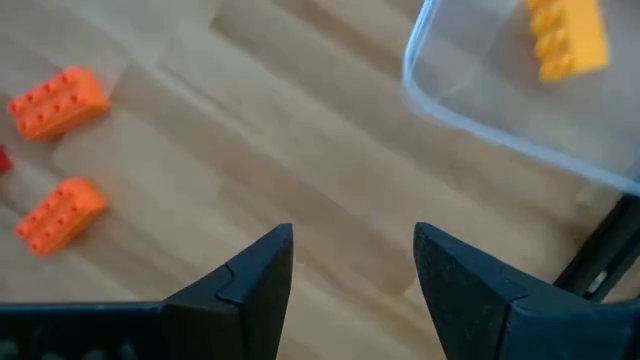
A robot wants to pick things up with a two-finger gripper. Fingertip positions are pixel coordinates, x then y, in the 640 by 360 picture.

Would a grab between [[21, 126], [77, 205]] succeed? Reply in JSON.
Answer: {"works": false, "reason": "finger_hits_object"}

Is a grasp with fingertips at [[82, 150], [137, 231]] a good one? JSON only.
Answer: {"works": false, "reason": "misses"}

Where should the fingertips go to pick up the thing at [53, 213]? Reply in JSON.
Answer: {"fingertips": [[47, 192], [90, 240]]}

